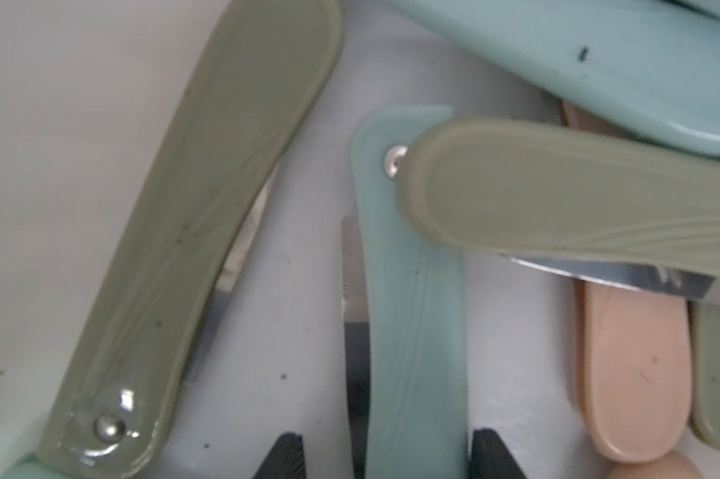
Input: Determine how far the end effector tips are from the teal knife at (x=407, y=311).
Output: roughly 3.5 centimeters
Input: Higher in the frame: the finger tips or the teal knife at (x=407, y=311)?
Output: the teal knife at (x=407, y=311)
